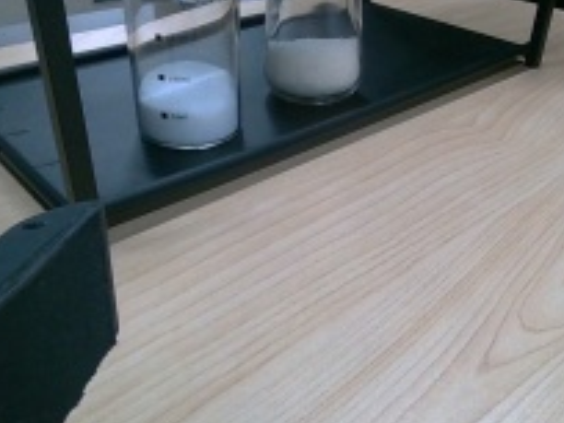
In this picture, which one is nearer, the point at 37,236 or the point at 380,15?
the point at 37,236

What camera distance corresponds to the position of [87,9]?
1665 mm

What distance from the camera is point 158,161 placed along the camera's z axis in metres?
0.348

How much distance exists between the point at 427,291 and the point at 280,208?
3.77 inches

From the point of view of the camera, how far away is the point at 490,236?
0.306m

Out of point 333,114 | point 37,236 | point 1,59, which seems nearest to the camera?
point 37,236

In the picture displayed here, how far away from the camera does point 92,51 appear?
0.484m

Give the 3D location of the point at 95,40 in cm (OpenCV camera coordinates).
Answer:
(-16.7, -15.5, 54.8)

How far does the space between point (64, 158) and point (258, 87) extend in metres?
0.194

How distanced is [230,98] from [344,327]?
16.5 centimetres

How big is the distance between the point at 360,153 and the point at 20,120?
21.8cm

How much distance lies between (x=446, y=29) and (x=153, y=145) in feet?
1.103

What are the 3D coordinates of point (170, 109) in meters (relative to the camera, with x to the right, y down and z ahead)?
(-0.062, -0.058, 0.343)

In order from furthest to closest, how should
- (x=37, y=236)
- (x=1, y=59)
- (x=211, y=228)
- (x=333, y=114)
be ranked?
1. (x=1, y=59)
2. (x=333, y=114)
3. (x=211, y=228)
4. (x=37, y=236)

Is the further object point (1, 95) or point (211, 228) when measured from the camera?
point (1, 95)

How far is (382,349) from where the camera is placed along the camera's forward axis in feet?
0.799

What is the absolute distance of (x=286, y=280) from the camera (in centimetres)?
28.0

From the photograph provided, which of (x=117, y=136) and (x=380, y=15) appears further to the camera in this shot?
(x=380, y=15)

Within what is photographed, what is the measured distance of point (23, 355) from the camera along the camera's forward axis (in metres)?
0.073

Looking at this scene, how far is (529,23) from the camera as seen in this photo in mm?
630

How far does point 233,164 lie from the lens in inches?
13.69

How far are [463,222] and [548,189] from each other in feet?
0.225

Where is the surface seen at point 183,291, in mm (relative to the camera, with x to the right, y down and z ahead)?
(-43, 36, 276)
